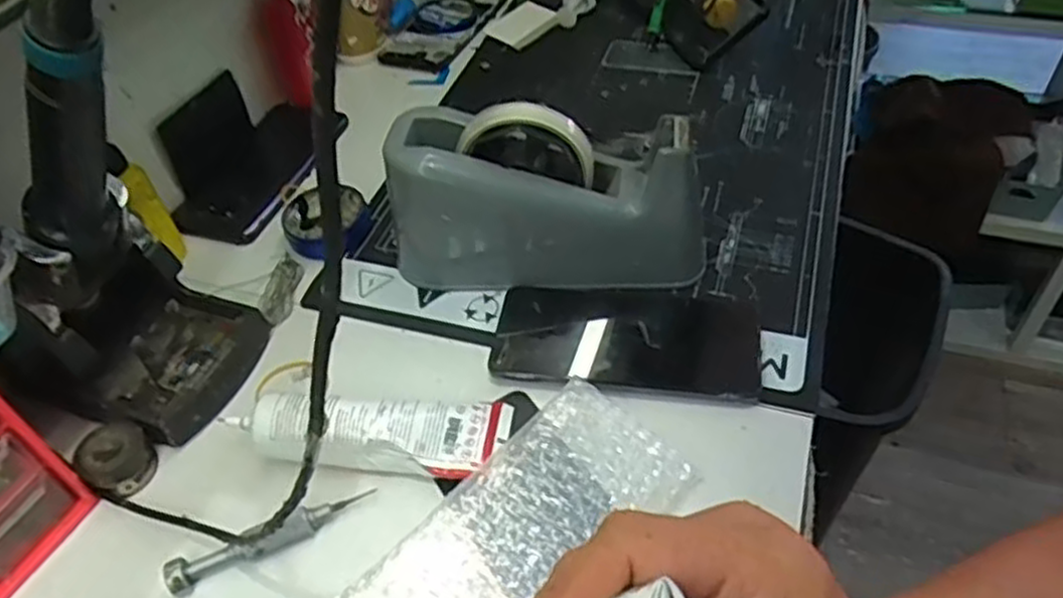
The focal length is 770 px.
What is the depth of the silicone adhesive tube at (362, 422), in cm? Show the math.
Edges: (218, 420), (510, 431)
Physical size ≈ 16.4 cm
Apparent size = √((510 - 218)² + (431 - 420)²) = 292 px
Depth = focal length × physical size / apparent size = 770 × 16.4 / 292 = 43.2 cm
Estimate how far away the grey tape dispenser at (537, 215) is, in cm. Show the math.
Edges: (388, 199), (700, 195)
Physical size ≈ 20.1 cm
Apparent size = √((700 - 388)² + (199 - 195)²) = 312 px
Depth = focal length × physical size / apparent size = 770 × 20.1 / 312 = 49.6 cm
